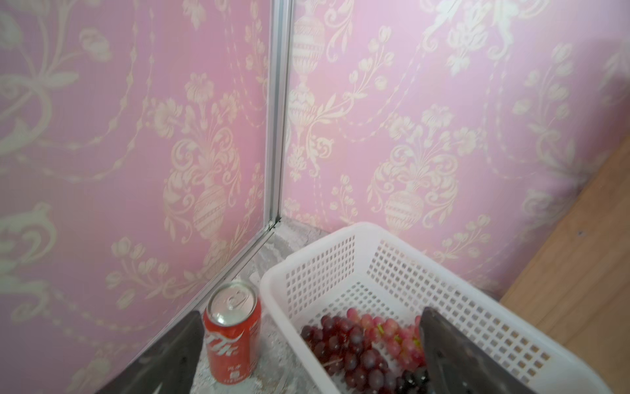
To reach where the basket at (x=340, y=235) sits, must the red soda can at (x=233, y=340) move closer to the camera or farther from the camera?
Farther
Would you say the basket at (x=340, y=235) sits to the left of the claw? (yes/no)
No
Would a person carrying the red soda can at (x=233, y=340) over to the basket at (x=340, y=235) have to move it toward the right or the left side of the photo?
Right
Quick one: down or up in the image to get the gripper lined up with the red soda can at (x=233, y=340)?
Down
